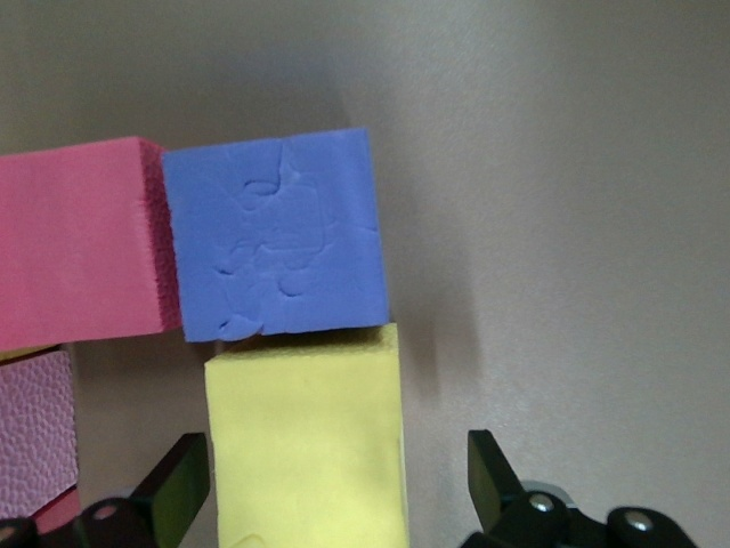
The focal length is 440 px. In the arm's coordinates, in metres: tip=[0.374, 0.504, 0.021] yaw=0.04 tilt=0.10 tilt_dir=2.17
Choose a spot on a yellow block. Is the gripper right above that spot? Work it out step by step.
Yellow block: at (308, 441)
Going straight down, the gripper lands at: (338, 436)
Error right in the image ~ -0.006 m
Error up in the image ~ 0.010 m
Image right, in the arm's axes = (cos(yaw), sin(yaw)) = (cos(0.04), sin(0.04)) = (0.999, 0.040)
Image up, in the arm's axes = (-sin(yaw), cos(yaw)) = (-0.040, 0.999)
Move = error right * image right + error up * image up = -0.006 * (0.999, 0.040) + 0.010 * (-0.040, 0.999) = (-0.006, 0.010) m
Target = tip + move = (0.374, 0.504) + (-0.006, 0.010) = (0.368, 0.514) m
Length of the move = sqrt((-0.006)**2 + 0.010**2) = 0.012 m
Lined up (within 0.02 m)? 0.012 < 0.02, so yes
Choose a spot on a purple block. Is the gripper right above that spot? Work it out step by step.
Purple block: at (275, 234)
Going straight down, the gripper lands at: (338, 436)
Error right in the image ~ -0.014 m
Error up in the image ~ 0.074 m
Image right, in the arm's axes = (cos(yaw), sin(yaw)) = (cos(0.04), sin(0.04)) = (0.999, 0.040)
Image up, in the arm's axes = (-sin(yaw), cos(yaw)) = (-0.040, 0.999)
Move = error right * image right + error up * image up = -0.014 * (0.999, 0.040) + 0.074 * (-0.040, 0.999) = (-0.017, 0.073) m
Target = tip + move = (0.374, 0.504) + (-0.017, 0.073) = (0.357, 0.577) m
Length of the move = sqrt((-0.017)**2 + 0.073**2) = 0.075 m
Lined up (within 0.02 m)? 0.075 >= 0.02, so no
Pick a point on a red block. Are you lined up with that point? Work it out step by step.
Red block: at (75, 258)
Going straight down, the gripper lands at: (338, 436)
Error right in the image ~ -0.077 m
Error up in the image ~ 0.067 m
Image right, in the arm's axes = (cos(yaw), sin(yaw)) = (cos(0.04), sin(0.04)) = (0.999, 0.040)
Image up, in the arm's axes = (-sin(yaw), cos(yaw)) = (-0.040, 0.999)
Move = error right * image right + error up * image up = -0.077 * (0.999, 0.040) + 0.067 * (-0.040, 0.999) = (-0.080, 0.064) m
Target = tip + move = (0.374, 0.504) + (-0.080, 0.064) = (0.294, 0.568) m
Length of the move = sqrt((-0.080)**2 + 0.064**2) = 0.102 m
Lined up (within 0.02 m)? 0.102 >= 0.02, so no
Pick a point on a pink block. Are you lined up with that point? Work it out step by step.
Pink block: at (34, 434)
Going straight down, the gripper lands at: (338, 436)
Error right in the image ~ -0.124 m
Error up in the image ~ -0.002 m
Image right, in the arm's axes = (cos(yaw), sin(yaw)) = (cos(0.04), sin(0.04)) = (0.999, 0.040)
Image up, in the arm's axes = (-sin(yaw), cos(yaw)) = (-0.040, 0.999)
Move = error right * image right + error up * image up = -0.124 * (0.999, 0.040) + (-0.002) * (-0.040, 0.999) = (-0.124, -0.007) m
Target = tip + move = (0.374, 0.504) + (-0.124, -0.007) = (0.250, 0.497) m
Length of the move = sqrt((-0.124)**2 + (-0.007)**2) = 0.124 m
Lined up (within 0.02 m)? 0.124 >= 0.02, so no
